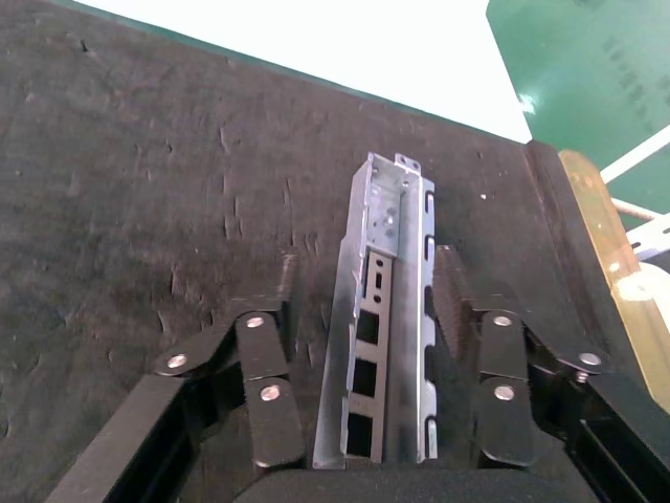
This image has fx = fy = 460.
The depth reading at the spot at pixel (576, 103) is 1.466 m.
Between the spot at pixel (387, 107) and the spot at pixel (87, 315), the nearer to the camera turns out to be the spot at pixel (87, 315).
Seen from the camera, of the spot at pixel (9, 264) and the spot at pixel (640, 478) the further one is the spot at pixel (9, 264).
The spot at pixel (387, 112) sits 0.260 m from the camera.
